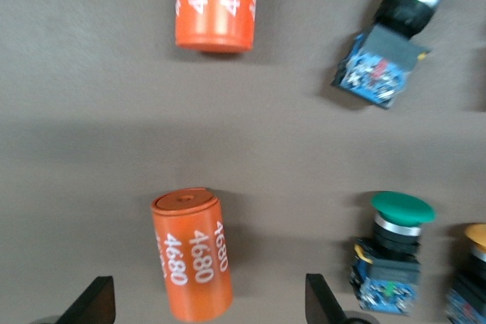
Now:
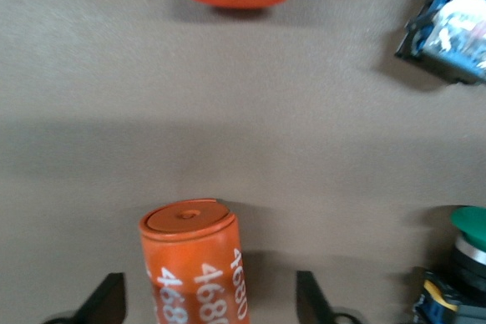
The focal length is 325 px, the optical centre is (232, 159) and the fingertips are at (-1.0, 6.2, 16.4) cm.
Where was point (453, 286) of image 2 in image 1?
[372, 247]
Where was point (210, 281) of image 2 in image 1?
[200, 242]
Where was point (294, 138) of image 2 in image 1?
[261, 143]
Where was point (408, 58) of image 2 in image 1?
[338, 88]
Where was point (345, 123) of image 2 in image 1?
[297, 132]
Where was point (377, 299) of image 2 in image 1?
[324, 260]
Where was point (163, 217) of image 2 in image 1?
[168, 200]
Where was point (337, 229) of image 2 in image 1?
[294, 209]
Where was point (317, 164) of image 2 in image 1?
[278, 162]
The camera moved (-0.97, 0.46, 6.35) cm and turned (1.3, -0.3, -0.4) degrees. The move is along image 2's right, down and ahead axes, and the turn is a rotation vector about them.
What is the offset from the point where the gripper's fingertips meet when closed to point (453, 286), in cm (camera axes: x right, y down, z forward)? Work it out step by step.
Same point in image 1: (372, 247)
Lens distortion: small
Corrected for the turn = (372, 247) rotated by (-1.3, 0.3, 0.4) degrees = (374, 256)
Parallax in x = 374 - 453 = -79 px
Pixels from centre = 374 - 232 = 142 px
Depth = (focal length × move right - pixels from centre × move ahead) / parallax = (325 × (-0.97) - 142 × 6.35) / (-79) = (-315.25 - 901.7) / (-79) = -1216.95 / (-79) = 15.4 cm
Right of the camera ≈ 10.6 cm
Down from the camera ≈ 6.1 cm
From the fingertips = (right, down, depth) - fingertips = (10.6, 6.1, 15.4) - (-1.0, 6.2, 16.4) = (11.6, -0.1, -1.0) cm
Is that point where the fingertips would close? no
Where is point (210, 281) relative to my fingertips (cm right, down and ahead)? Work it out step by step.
Same point in image 1: (200, 242)
Lens distortion: small
Corrected for the turn = (200, 242) rotated by (-1.3, 0.3, 0.4) degrees = (201, 250)
Parallax in y = 250 - 281 = -31 px
Pixels from centre = 250 - 159 = 91 px
Depth = (focal length × move down - pixels from centre × move ahead) / parallax = (325 × 0.46 - 91 × 6.35) / (-31) = (149.5 - 577.85) / (-31) = -428.35 / (-31) = 13.8 cm
Right of the camera = (x - centre x) × depth / focal length = (210 - 232) × 13.8 / 325 = -0.9 cm
Down from the camera = (y - centre y) × depth / focal length = (281 - 159) × 13.8 / 325 = 5.2 cm
From the fingertips = (right, down, depth) - fingertips = (-0.9, 5.2, 13.8) - (-1.0, 6.2, 16.4) = (0.1, -1.0, -2.6) cm
Is that point where the fingertips would close? maybe
